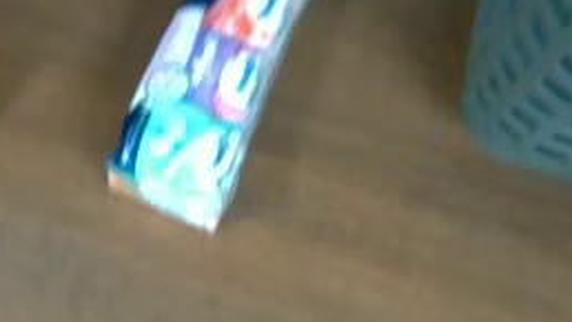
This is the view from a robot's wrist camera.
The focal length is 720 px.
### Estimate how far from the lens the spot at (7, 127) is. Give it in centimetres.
Around 45.2 cm

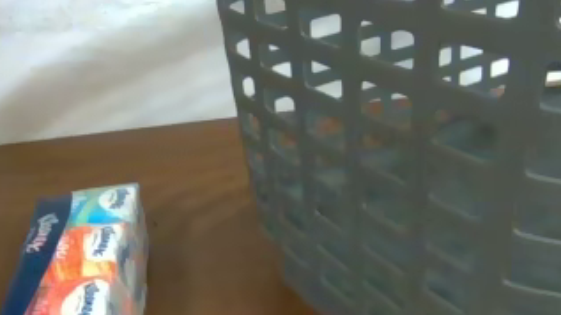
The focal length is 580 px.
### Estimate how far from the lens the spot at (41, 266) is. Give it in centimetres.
Around 30.5 cm

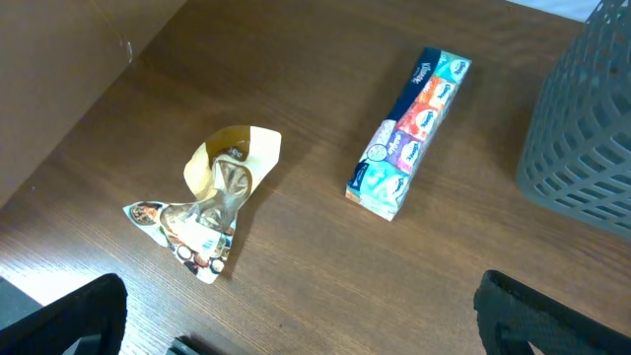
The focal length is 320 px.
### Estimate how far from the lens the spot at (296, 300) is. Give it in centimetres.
Around 41.0 cm

